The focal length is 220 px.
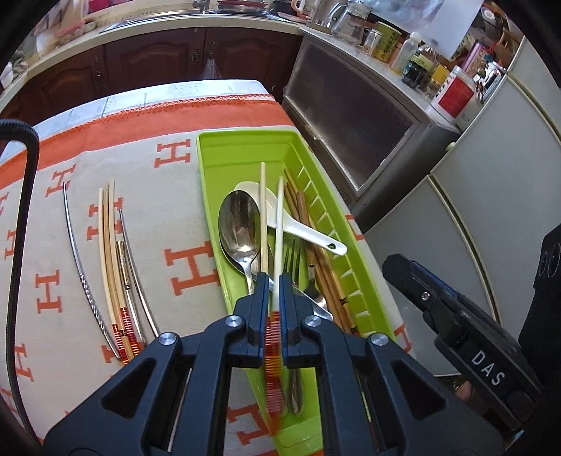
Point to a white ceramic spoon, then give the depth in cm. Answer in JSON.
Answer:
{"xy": [302, 230], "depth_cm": 19.4}

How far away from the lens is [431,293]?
0.298 ft

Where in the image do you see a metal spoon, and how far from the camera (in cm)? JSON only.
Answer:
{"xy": [238, 225], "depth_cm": 18.4}

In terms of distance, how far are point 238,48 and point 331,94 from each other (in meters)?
0.40

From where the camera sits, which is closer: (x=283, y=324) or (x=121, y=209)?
(x=283, y=324)

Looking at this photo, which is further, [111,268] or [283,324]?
[111,268]

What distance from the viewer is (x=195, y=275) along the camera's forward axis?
0.579 ft

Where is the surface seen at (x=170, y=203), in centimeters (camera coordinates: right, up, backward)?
(-10.9, 1.6, -20.6)

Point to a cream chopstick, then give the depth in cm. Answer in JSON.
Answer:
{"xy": [263, 210], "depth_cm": 19.5}

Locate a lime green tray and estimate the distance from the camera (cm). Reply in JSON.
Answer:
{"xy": [245, 146], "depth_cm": 23.6}

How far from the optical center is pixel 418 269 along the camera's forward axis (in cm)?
10.8

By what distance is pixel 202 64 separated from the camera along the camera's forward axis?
617mm

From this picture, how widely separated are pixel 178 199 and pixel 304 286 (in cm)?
15.4

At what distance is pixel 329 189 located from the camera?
204 millimetres

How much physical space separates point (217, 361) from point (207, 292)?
0.12 meters

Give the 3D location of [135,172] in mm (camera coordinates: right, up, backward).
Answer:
(-165, 55, -213)

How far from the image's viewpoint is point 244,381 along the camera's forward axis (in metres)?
0.14

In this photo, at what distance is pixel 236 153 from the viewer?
0.784 ft

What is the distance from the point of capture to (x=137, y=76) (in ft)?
1.75

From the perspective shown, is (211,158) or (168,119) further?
(168,119)

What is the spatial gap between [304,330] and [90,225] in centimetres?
23.0
